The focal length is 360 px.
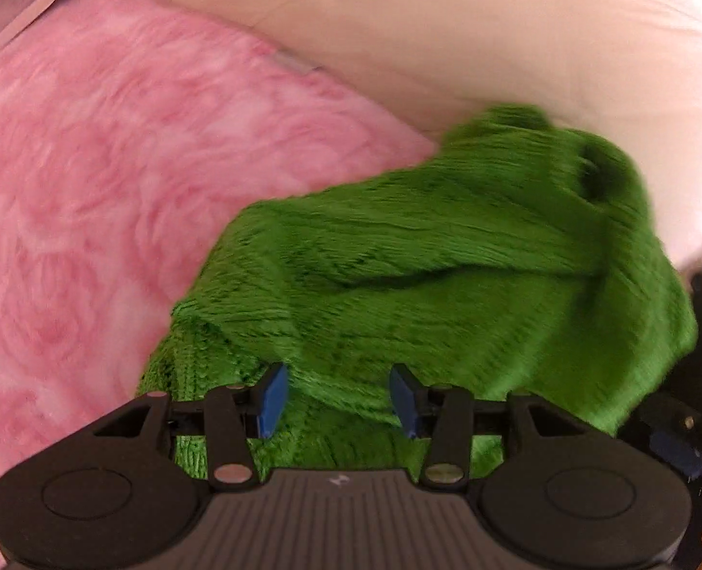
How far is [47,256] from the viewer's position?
0.18 m

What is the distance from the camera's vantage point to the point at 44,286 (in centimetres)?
17.2

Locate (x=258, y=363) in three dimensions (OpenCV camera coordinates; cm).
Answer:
(-4.2, 3.5, 16.0)

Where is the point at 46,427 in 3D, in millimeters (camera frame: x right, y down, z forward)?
(-175, 82, 144)

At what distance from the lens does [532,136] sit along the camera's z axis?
0.660ft

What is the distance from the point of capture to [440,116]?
0.27 metres

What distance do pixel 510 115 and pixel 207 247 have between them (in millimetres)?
226

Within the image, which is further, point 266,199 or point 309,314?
point 266,199

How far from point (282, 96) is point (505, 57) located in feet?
0.57

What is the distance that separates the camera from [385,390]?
0.16m

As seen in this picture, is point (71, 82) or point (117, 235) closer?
point (117, 235)

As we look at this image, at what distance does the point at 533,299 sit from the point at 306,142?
0.604ft

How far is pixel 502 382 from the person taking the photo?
0.17m

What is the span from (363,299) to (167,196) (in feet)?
0.47

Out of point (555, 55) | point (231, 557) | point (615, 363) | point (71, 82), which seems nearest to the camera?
point (231, 557)

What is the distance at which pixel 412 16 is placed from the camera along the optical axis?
0.723 feet

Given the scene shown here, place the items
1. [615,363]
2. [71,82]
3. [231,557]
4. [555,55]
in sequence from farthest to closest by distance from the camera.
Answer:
[71,82], [555,55], [615,363], [231,557]

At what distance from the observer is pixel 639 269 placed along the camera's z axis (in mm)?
159

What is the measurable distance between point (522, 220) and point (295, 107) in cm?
18.5

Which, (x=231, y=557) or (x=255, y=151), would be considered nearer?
(x=231, y=557)

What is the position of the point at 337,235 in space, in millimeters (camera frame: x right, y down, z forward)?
(-7, -28, 204)

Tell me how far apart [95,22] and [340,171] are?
367 mm

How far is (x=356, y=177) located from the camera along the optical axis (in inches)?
9.70
